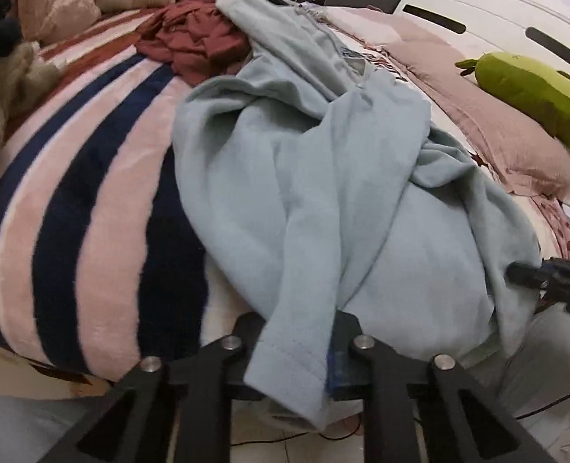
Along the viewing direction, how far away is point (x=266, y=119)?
164 mm.
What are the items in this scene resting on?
They appear to be resting on a bed.
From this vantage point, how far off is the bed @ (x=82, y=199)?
121 mm.
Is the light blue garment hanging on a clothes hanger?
No, it is not on a hanger.
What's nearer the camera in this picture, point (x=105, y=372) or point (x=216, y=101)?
Point (x=105, y=372).
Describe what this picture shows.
Black gripper jaws are at a loosely spread light blue garment, with striped fabric, a reddish-brown cloth, pink pillows and a green plush-looking object around it.
